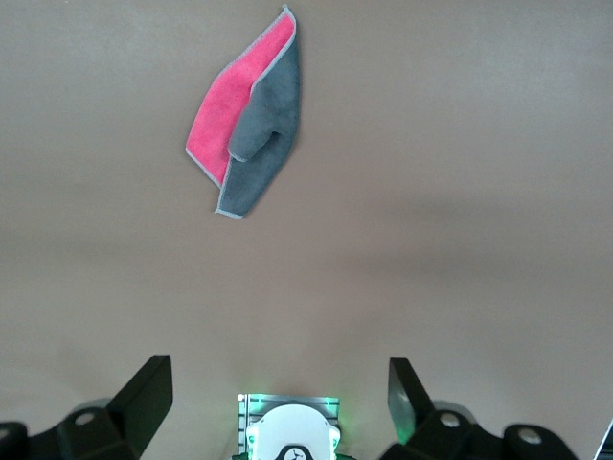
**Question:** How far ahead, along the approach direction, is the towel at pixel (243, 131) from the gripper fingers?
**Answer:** 15.0 in

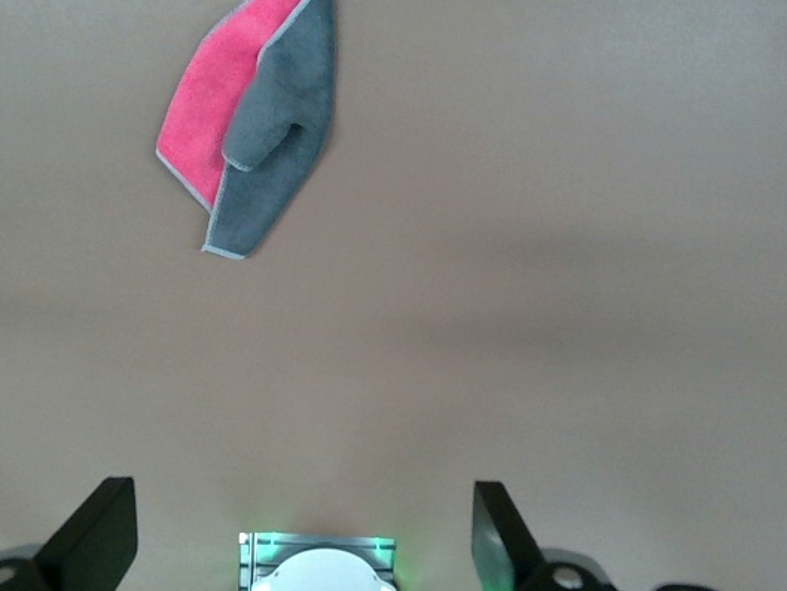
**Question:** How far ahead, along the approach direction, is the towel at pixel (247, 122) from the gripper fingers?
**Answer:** 14.7 in

